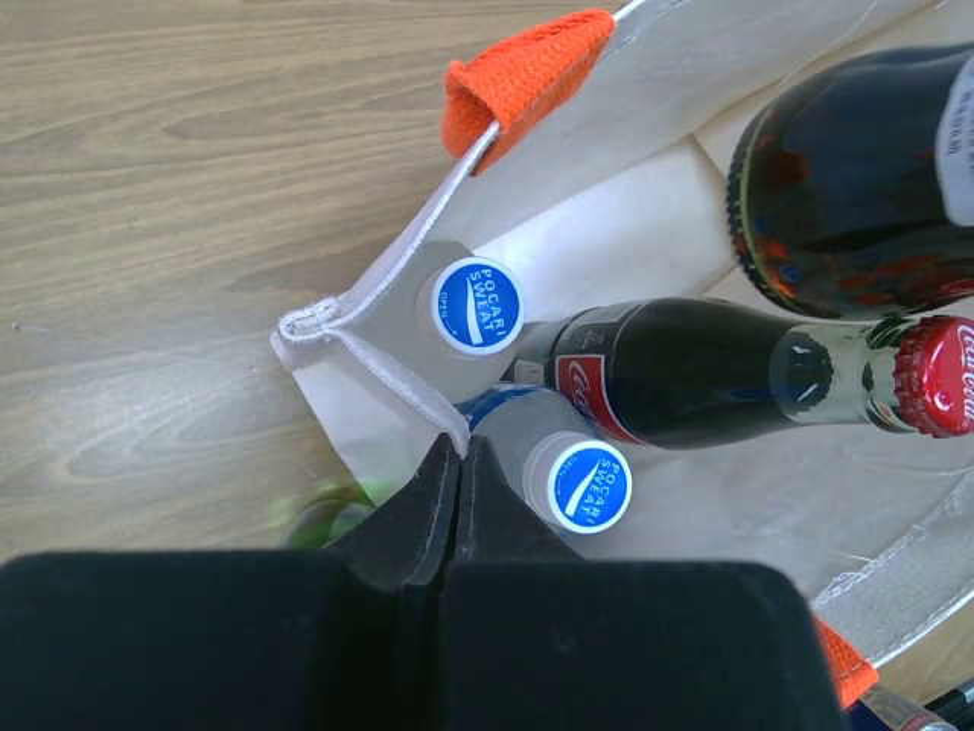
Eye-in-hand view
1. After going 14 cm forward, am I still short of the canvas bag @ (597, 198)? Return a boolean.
true
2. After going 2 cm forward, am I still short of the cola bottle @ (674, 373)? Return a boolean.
true
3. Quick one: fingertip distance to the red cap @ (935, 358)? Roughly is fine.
11 cm
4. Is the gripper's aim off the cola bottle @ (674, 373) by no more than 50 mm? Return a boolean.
false
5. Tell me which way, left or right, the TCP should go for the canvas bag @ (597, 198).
right
